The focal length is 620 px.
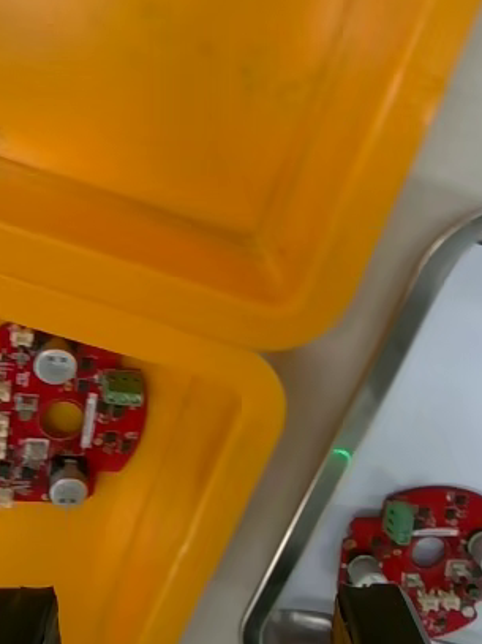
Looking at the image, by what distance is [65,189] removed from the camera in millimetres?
234

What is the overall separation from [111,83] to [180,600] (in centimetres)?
20.0

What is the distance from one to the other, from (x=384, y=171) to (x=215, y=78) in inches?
3.26

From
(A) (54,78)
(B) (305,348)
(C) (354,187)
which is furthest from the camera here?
(B) (305,348)

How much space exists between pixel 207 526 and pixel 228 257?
0.327ft

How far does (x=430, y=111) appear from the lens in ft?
0.59

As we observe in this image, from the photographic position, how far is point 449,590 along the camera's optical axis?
1.080 ft

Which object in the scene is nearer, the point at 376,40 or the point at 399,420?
the point at 376,40

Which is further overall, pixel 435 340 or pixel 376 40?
pixel 435 340

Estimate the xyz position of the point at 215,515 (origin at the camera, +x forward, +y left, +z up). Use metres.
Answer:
(0.228, 0.009, -0.071)

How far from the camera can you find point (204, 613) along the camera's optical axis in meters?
0.34

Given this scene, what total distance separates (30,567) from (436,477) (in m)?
0.21

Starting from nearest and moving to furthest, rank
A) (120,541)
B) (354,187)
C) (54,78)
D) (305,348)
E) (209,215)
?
(354,187)
(54,78)
(209,215)
(305,348)
(120,541)

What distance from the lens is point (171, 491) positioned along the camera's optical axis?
0.906 ft

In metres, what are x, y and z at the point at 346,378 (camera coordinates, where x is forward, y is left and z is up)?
(0.289, -0.048, -0.026)

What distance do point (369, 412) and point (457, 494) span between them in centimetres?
9.3

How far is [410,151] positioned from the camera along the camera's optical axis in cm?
18.5

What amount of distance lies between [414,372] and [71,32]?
7.94 inches

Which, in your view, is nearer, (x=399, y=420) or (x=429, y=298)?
(x=429, y=298)

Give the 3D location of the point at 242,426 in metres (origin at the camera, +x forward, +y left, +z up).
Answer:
(0.214, 0.000, -0.036)

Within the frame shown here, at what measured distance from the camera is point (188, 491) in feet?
0.81

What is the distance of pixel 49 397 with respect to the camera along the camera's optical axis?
26.3 cm

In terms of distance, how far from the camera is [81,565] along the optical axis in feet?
1.02
